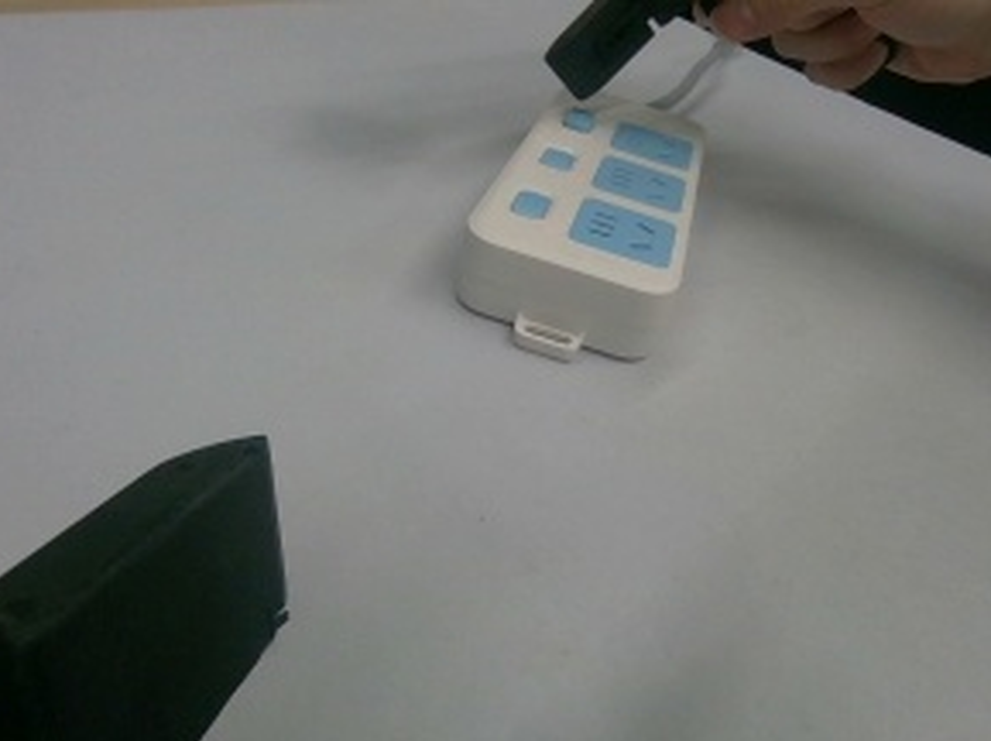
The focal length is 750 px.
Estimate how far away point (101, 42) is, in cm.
33.6
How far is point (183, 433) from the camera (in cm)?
18.3
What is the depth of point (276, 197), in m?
0.274
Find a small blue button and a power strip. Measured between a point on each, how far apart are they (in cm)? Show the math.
Small blue button: at (529, 204), depth ~ 25.3 cm
Power strip: at (581, 221), depth ~ 25.2 cm
Offset across the image ~ 1.9 cm
Depth offset = 25.3 - 25.2 = 0.1 cm
Straight-line distance = sqrt(offset across the image**2 + depth offset**2) = sqrt(1.9**2 + 0.1**2) = 1.9 cm
